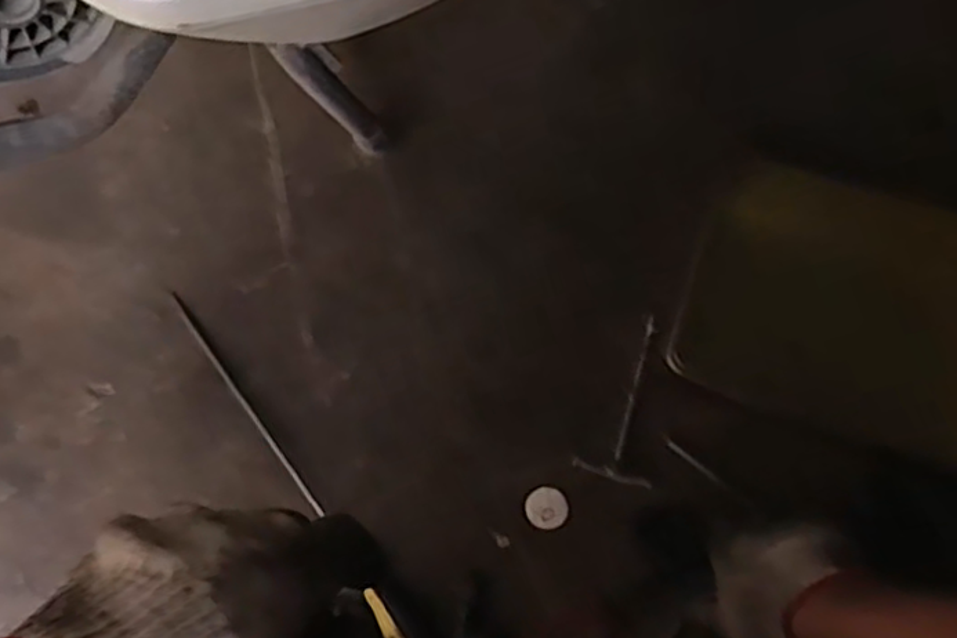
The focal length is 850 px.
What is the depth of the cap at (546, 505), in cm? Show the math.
Opposite edges: (523, 509), (570, 509)
True size across the view ≈ 4.0 cm
Size in the image = 570 − 523 = 47 px
Depth = focal length × true size ÷ size in the image = 850 × 4.0 ÷ 47 = 72.3 cm
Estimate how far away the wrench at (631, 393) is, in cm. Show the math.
Opposite edges: (646, 315), (643, 488)
True size across the view ≈ 15.1 cm
Size in the image = √((646 − 643)² + (488 − 315)²) = 173 px
Depth = focal length × true size ÷ size in the image = 850 × 15.1 ÷ 173 = 74.2 cm
